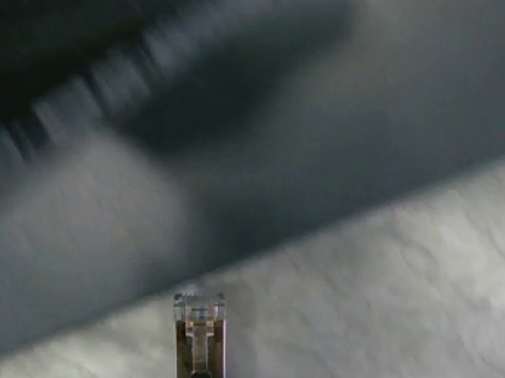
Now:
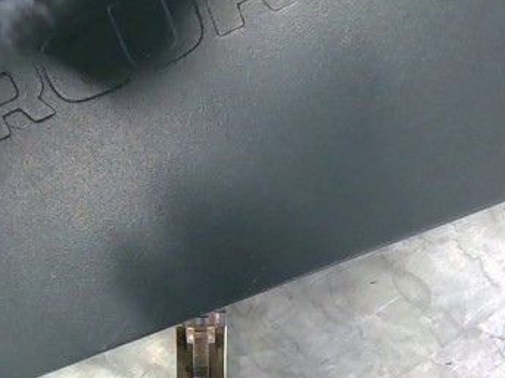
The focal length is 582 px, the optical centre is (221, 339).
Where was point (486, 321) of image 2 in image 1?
[497, 296]
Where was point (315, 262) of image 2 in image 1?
[318, 219]
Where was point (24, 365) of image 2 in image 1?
[29, 326]
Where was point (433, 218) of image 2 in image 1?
[436, 173]
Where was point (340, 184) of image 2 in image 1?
[342, 138]
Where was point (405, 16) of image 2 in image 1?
out of view
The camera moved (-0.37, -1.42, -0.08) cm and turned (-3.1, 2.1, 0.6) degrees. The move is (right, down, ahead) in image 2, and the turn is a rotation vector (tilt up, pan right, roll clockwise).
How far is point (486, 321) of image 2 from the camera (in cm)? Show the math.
Match in image 1: (497, 296)
Lens distortion: small
Corrected for the turn = (497, 296) rotated by (3.1, -2.1, -0.6) degrees = (472, 262)
Disparity in y = 262 − 321 = -59 px
Pixels from centre = 262 − 339 = -77 px
Depth = (focal length × move down − pixels from centre × move ahead) / disparity = (582 × (-1.42) − (-77) × (-0.08)) / (-59) = (-826.44 − 6.16) / (-59) = -832.6 / (-59) = 14.1 cm
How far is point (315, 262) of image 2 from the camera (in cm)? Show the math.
Match in image 1: (318, 219)
Lens distortion: small
Corrected for the turn = (318, 219) rotated by (3.1, -2.1, -0.6) degrees = (296, 186)
Disparity in y = 186 − 262 = -76 px
Pixels from centre = 186 − 339 = -153 px
Depth = (focal length × move down − pixels from centre × move ahead) / disparity = (582 × (-1.42) − (-153) × (-0.08)) / (-76) = (-826.44 − 12.24) / (-76) = -838.68 / (-76) = 11.0 cm
